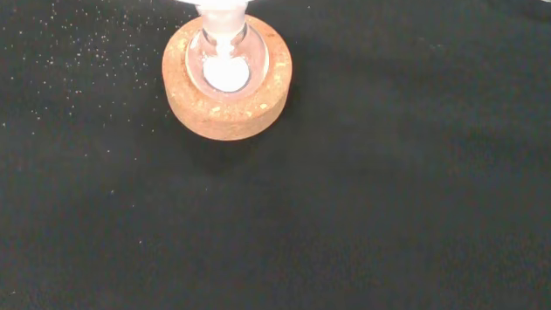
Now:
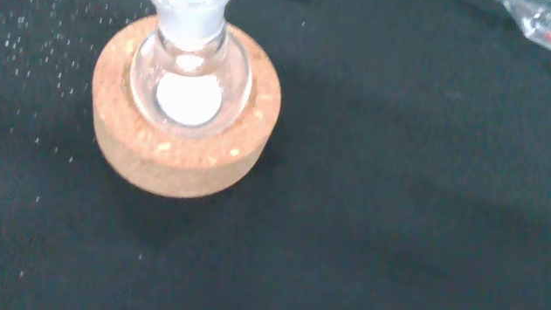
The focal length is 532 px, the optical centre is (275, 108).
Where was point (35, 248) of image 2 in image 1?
[141, 188]
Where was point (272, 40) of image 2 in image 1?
[286, 23]
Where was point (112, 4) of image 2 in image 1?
[164, 16]
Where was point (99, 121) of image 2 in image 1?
[171, 98]
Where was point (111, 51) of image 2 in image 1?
[170, 49]
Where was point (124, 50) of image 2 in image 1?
[179, 47]
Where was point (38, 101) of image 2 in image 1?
[126, 92]
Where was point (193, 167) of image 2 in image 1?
[237, 121]
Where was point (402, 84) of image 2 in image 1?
[393, 41]
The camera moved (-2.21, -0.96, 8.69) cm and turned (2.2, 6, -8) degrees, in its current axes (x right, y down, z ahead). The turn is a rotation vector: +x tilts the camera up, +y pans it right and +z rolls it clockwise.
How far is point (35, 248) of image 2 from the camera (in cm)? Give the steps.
In image 1: (141, 188)
Lens distortion: small
Without the rotation = (141, 188) rotated by (-2.2, -6, 8) degrees = (67, 188)
Shift in y = 188 - 248 = -60 px
Pixels from centre = 188 - 108 = 80 px
Depth = (focal length · move down - pixels from centre · move ahead) / shift = (532 · (-0.96) - 80 · 8.69) / (-60) = (-510.72 - 695.2) / (-60) = -1205.92 / (-60) = 20.1 cm
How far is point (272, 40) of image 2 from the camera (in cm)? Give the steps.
In image 1: (286, 23)
Lens distortion: small
Without the rotation = (286, 23) rotated by (-2.2, -6, 8) degrees = (241, 42)
Shift in x = 241 - 272 = -31 px
Pixels from centre = 241 - 275 = -34 px
Depth = (focal length · move right - pixels from centre · move ahead) / shift = (532 · (-2.21) - (-34) · 8.69) / (-31) = (-1175.72 - (-295.46)) / (-31) = -880.26 / (-31) = 28.4 cm
